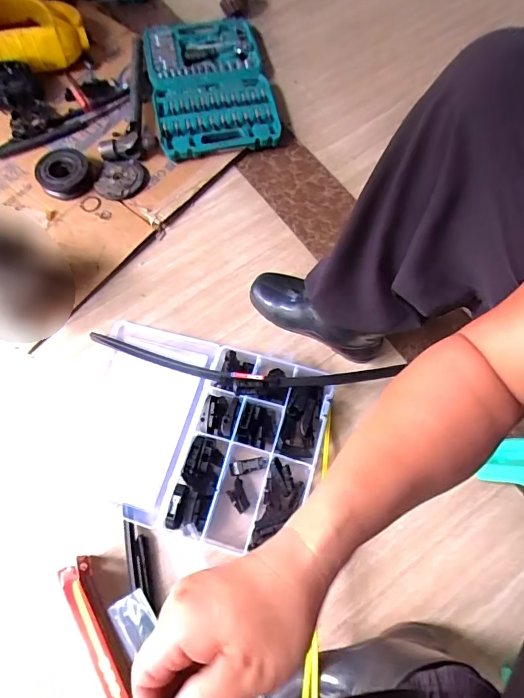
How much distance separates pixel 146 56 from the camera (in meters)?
0.937

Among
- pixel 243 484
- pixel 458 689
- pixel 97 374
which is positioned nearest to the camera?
pixel 458 689

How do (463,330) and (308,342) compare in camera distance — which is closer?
(463,330)

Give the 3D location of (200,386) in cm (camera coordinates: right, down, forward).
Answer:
(-9.9, 6.1, 70.6)

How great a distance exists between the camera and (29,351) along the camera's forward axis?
2.563 ft

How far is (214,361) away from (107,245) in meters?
0.320

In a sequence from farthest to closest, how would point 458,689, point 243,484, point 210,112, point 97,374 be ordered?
point 210,112 > point 97,374 > point 243,484 > point 458,689

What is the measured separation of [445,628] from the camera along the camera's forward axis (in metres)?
0.632

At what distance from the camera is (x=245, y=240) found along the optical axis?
2.813 feet

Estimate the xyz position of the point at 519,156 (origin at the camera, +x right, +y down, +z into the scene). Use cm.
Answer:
(19.7, -14.7, 33.6)

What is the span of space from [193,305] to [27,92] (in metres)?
0.590

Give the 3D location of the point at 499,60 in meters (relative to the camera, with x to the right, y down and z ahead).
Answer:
(0.179, -0.217, 0.329)

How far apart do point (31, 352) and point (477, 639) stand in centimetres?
84.2

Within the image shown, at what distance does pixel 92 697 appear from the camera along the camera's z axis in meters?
0.611

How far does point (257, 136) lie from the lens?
0.902 m

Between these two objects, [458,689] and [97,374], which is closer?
[458,689]

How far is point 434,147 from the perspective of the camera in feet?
1.194

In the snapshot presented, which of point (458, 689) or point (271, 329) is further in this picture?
point (271, 329)

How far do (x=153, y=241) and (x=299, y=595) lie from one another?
2.399 feet

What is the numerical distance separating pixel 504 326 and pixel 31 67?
1064 mm

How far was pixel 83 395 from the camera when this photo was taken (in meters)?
0.758

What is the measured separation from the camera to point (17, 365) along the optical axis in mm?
779

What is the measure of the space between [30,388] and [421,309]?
0.657 meters
